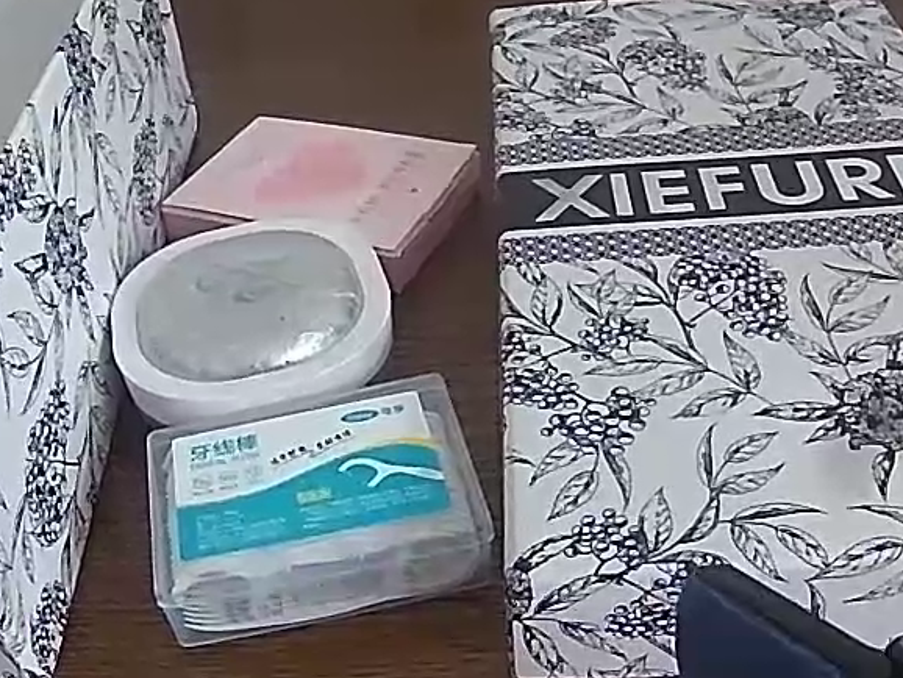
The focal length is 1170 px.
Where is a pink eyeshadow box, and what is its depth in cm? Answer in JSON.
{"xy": [397, 189], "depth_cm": 38.8}
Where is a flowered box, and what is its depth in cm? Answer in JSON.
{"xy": [795, 344], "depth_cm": 26.7}
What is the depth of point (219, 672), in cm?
26.6
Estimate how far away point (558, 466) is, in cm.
25.0
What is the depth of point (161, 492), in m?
0.284
